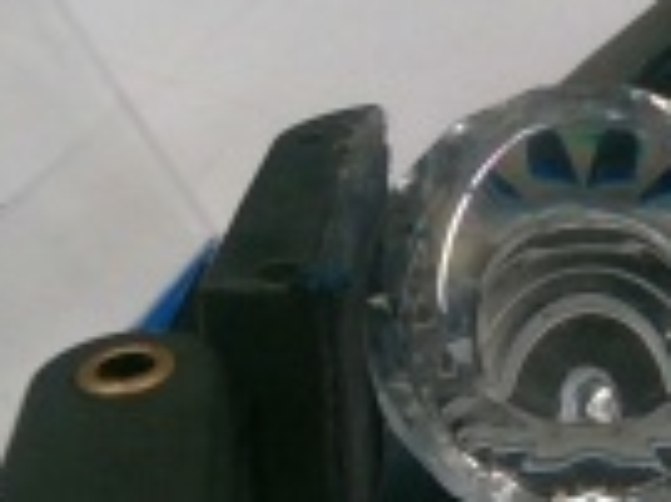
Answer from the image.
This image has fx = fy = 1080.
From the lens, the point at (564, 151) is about 9.7 centimeters away.
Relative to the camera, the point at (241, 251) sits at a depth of 8.8 centimeters.
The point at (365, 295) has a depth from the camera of 9.2 centimeters.
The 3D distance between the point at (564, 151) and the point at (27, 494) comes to 5.3 centimeters.
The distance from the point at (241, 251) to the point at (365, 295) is 1.1 centimeters.
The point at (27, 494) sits 6.9 centimeters from the camera.
